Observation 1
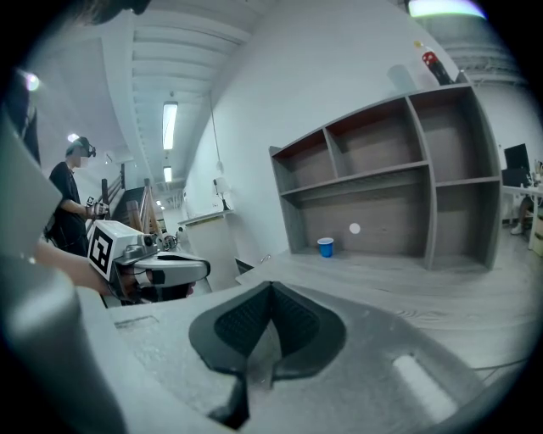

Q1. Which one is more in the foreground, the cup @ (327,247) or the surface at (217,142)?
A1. The cup @ (327,247).

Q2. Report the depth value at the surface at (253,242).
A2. 127.0 cm.

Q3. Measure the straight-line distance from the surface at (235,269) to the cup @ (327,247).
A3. 86.9 cm.

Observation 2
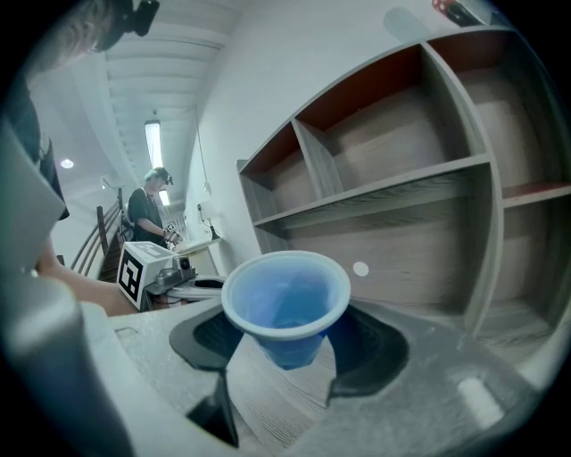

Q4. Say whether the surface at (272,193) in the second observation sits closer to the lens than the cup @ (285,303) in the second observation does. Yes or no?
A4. No.

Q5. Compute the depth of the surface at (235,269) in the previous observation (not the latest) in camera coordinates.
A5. 109.4 cm.

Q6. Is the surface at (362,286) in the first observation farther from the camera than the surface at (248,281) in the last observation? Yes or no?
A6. Yes.

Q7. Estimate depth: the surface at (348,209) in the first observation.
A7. 54.3 cm.

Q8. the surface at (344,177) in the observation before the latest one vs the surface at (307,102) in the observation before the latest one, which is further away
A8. The surface at (307,102) in the observation before the latest one.

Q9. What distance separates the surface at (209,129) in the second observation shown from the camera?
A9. 101.9 cm.

